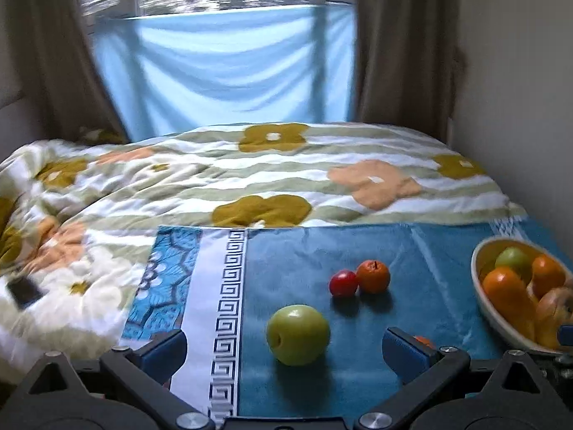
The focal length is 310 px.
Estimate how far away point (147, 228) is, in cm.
78.2
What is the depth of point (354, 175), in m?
0.928
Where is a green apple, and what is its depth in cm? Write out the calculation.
Pixel: (297, 332)
Endpoints: (275, 312), (318, 356)
Size in the image = √((318 − 275)² + (356 − 312)²) = 62 px
True size ≈ 5.3 cm
Distance = focal length × true size / size in the image = 310 × 5.3 / 62 = 26.5 cm
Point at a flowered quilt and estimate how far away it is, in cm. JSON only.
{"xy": [71, 217], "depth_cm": 82.1}
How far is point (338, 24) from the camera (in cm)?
120.5
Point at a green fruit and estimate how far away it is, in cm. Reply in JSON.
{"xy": [512, 257], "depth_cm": 30.5}
